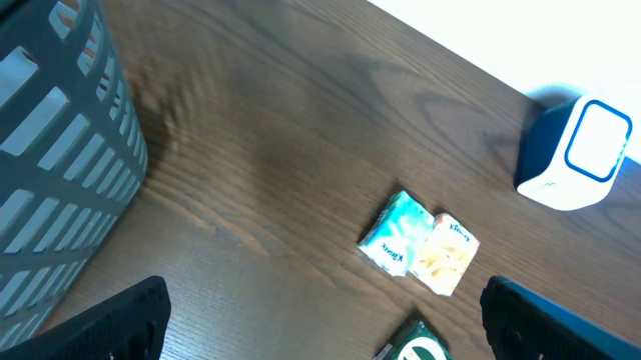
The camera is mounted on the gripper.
Q1. The packet located at [393, 241] width?
[A] 236 mm
[B] 51 mm
[C] 110 mm
A1. [B] 51 mm

Q2. i need the depth for the packet located at [393, 241]
[A] 329 mm
[B] 216 mm
A2. [A] 329 mm

Q3. How big is the packet located at [393, 241] along its longest side?
[A] 54 mm
[B] 75 mm
A3. [B] 75 mm

Q4. the depth at the grey slatted basket?
[A] 602 mm
[B] 183 mm
[C] 273 mm
[D] 405 mm
A4. [B] 183 mm

